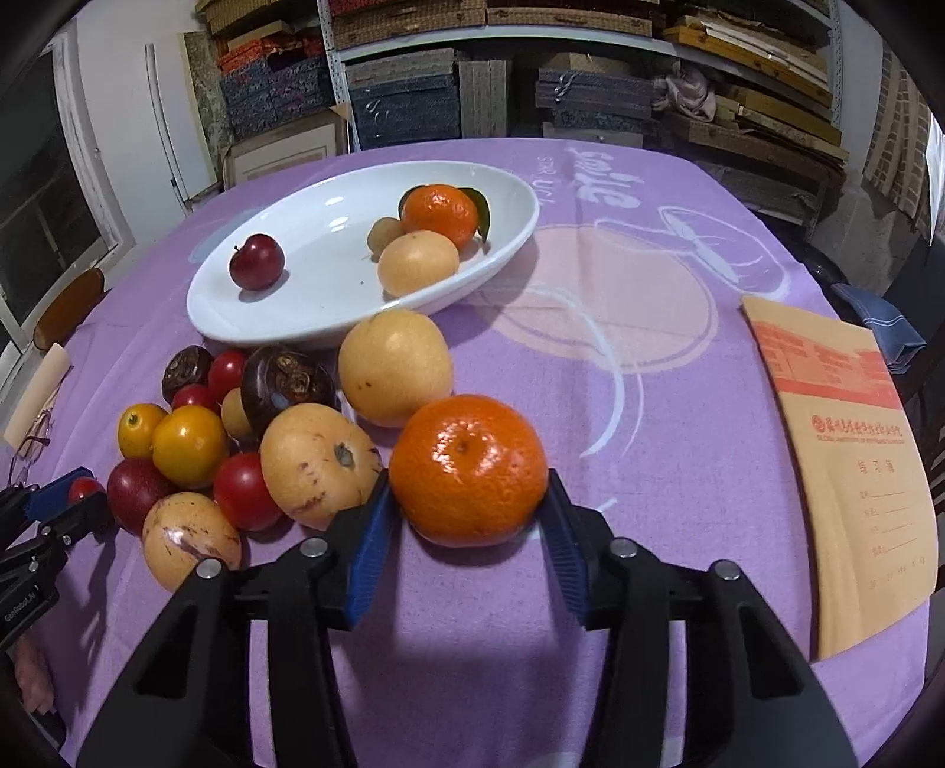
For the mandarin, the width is 1.8 inches.
